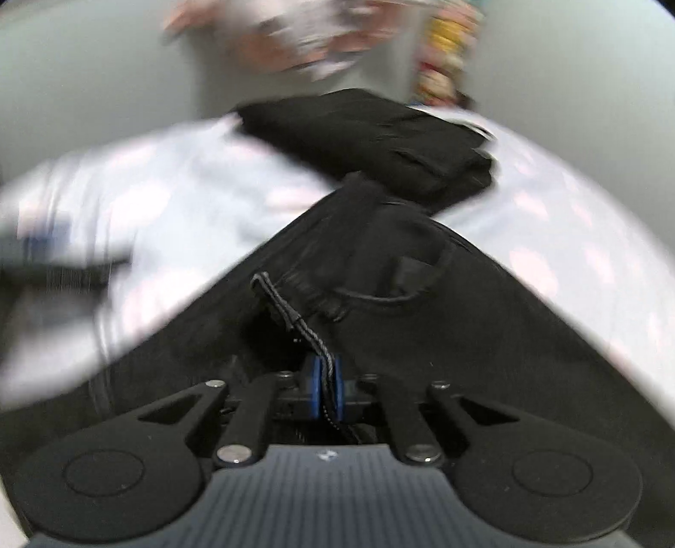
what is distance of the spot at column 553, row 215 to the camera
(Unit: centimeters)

40.1 centimeters

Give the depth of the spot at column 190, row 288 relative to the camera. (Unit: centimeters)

22.3 centimeters

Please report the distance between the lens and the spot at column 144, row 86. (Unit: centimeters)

85.6 centimeters

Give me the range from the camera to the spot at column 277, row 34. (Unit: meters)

0.733 meters

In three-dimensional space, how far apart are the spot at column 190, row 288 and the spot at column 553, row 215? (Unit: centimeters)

48.0 centimeters

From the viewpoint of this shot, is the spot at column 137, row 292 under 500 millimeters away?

yes

